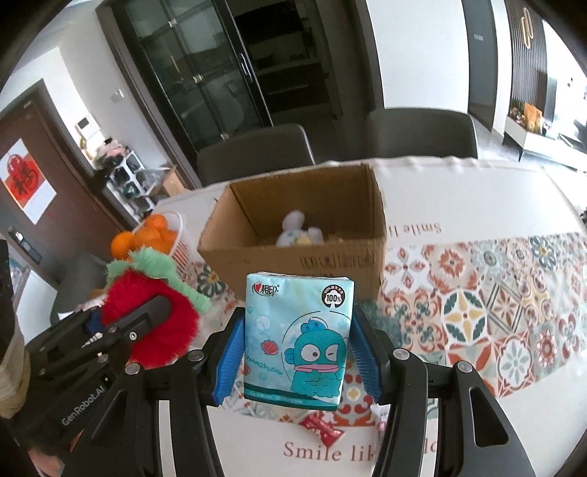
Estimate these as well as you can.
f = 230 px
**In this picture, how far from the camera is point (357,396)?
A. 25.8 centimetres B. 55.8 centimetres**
A.

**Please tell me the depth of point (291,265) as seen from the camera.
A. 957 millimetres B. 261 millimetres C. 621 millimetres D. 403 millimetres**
B.

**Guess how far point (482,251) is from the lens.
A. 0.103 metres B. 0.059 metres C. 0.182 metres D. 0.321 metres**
D.

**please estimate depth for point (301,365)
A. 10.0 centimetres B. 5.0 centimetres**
A.

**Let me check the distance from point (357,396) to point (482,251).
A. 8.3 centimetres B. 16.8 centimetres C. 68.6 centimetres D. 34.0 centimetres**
D.

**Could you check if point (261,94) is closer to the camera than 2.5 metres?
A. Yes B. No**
A.

